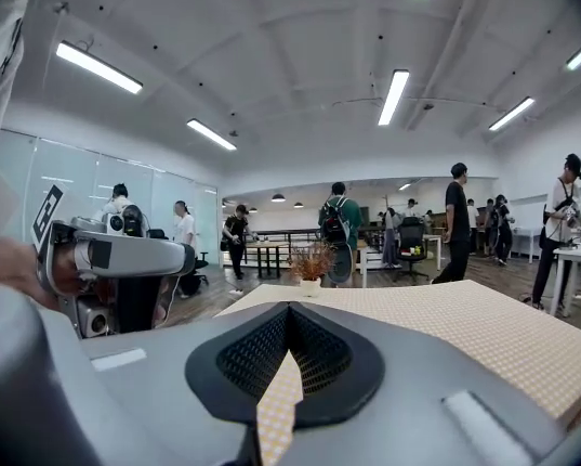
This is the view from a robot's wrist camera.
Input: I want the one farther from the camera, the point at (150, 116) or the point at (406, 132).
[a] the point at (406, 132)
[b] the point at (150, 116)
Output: [a]
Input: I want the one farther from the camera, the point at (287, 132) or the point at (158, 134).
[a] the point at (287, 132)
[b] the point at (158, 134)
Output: [a]
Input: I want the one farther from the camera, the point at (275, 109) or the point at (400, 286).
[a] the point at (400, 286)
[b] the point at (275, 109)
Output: [b]
